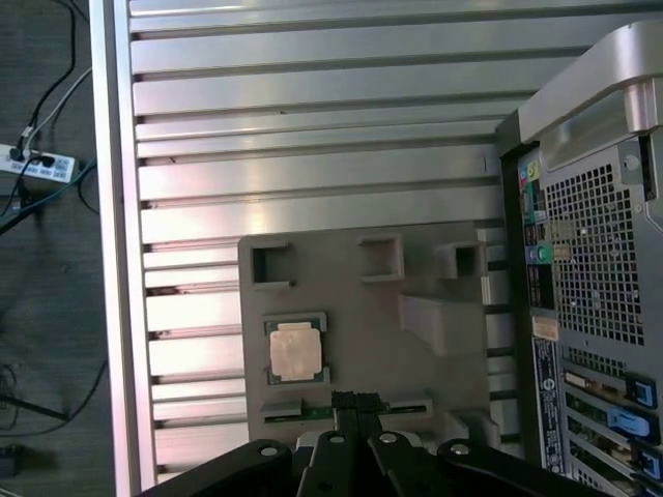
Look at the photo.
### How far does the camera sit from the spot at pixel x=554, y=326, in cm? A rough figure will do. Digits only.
32

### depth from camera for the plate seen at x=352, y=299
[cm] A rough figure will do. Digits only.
37

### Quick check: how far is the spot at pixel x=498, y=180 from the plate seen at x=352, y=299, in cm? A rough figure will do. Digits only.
18

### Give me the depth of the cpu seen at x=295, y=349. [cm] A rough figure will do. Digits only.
35

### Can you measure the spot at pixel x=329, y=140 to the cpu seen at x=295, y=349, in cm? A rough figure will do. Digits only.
19

